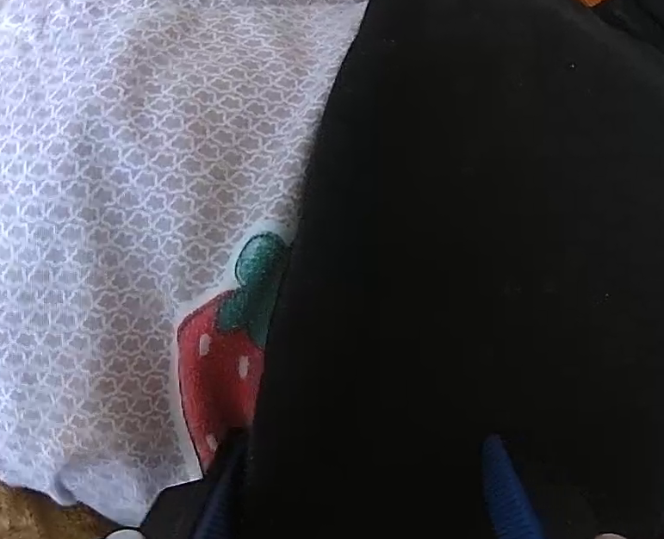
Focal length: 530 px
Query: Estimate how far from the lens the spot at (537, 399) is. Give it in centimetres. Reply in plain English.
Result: Seen from the camera, the spot at (537, 399) lies at a depth of 11.5 cm.
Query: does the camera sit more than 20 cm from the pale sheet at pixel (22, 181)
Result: No
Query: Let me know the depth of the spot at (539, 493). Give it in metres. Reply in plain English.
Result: From where the picture was taken, the spot at (539, 493) is about 0.085 m away.
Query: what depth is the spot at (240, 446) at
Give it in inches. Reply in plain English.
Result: The distance between the lens and the spot at (240, 446) is 4.0 in.
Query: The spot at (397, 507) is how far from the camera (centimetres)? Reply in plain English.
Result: The spot at (397, 507) sits 10.3 cm from the camera.
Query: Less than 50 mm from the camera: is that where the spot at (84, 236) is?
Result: No
